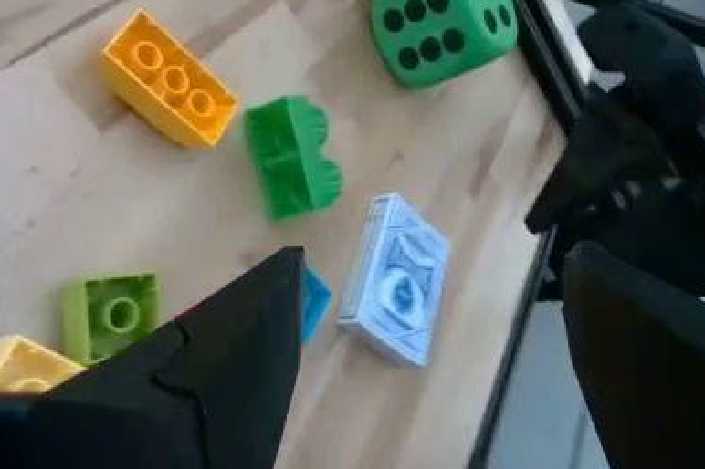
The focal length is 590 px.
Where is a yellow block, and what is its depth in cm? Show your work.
Position in the image: (167, 81)
Endpoints: (114, 36), (220, 137)
Size in the image = sqrt((220 - 114)^2 + (137 - 36)^2) = 146 px
True size: about 6.3 cm
Depth = focal length * true size / size in the image = 590 * 6.3 / 146 = 25.5 cm
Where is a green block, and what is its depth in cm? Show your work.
Position in the image: (291, 157)
Endpoints: (279, 98), (309, 213)
Size in the image = sqrt((309 - 279)^2 + (213 - 98)^2) = 119 px
True size: about 6.2 cm
Depth = focal length * true size / size in the image = 590 * 6.2 / 119 = 30.7 cm
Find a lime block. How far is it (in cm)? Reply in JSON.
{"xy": [114, 314], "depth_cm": 23.2}
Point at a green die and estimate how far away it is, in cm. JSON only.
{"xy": [441, 17], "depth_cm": 39.9}
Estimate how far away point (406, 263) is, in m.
0.374
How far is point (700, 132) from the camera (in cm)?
26.1
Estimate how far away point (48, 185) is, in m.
0.240
